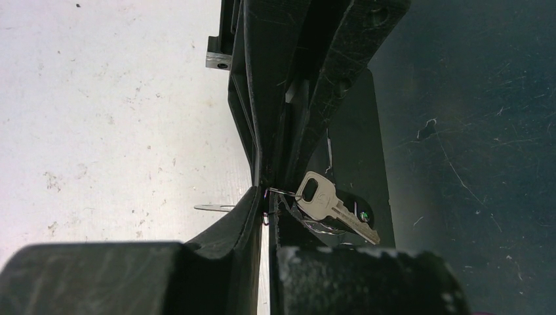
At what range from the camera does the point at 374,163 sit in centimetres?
37.7

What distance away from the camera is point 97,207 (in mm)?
410

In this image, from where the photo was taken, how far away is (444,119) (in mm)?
374

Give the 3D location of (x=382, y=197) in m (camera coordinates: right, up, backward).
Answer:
(0.140, -0.047, -0.372)

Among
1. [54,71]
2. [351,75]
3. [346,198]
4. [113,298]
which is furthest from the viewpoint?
[54,71]

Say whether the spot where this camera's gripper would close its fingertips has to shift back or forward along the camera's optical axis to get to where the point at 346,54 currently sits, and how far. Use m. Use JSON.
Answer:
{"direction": "back", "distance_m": 0.036}

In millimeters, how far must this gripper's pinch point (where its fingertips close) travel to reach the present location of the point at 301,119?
43

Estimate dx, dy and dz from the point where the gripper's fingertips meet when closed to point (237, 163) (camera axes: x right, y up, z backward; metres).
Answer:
(-0.049, 0.014, -0.247)

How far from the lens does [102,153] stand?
1.367 ft

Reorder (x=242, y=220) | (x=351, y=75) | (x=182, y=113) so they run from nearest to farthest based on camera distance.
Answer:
(x=242, y=220), (x=351, y=75), (x=182, y=113)

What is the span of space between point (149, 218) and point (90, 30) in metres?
0.308

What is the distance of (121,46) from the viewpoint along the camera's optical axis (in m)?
0.429

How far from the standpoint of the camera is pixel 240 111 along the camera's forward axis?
17.0cm

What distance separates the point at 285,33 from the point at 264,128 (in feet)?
0.142

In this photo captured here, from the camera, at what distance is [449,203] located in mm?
365

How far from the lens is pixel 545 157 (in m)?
0.358

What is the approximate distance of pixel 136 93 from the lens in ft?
1.379

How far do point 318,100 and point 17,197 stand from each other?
0.513 meters

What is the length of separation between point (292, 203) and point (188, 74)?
0.337 meters

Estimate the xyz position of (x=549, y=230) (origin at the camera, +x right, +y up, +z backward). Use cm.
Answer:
(34.1, -8.6, -35.1)

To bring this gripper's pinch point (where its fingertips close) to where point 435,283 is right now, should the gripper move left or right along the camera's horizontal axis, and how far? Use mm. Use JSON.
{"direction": "right", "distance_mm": 22}

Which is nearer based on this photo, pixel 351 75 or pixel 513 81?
pixel 351 75

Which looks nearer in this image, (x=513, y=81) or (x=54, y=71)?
(x=513, y=81)

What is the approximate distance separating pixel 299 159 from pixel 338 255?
0.110 m

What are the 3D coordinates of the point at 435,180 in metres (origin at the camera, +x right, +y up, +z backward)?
(0.208, -0.026, -0.369)

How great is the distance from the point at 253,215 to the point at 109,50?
0.452 m

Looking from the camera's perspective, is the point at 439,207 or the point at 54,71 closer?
the point at 439,207
